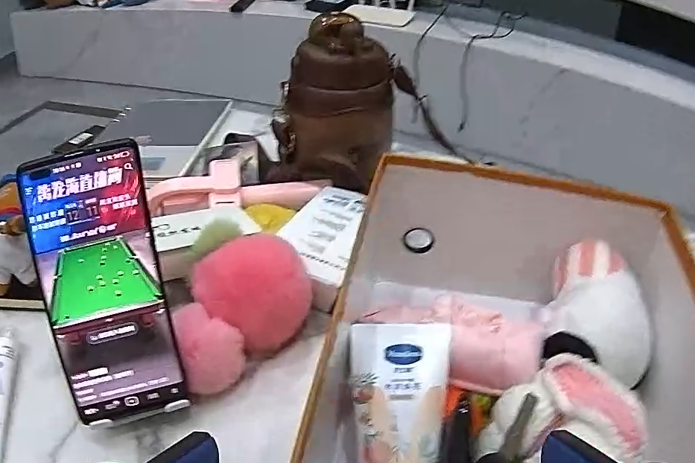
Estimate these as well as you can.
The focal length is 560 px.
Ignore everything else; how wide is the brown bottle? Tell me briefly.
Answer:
My estimate is 0.103 meters.
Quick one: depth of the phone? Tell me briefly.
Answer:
It's roughly 0.288 meters from the lens.
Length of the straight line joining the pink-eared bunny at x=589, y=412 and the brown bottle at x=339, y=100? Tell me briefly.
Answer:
Looks like 0.352 meters.
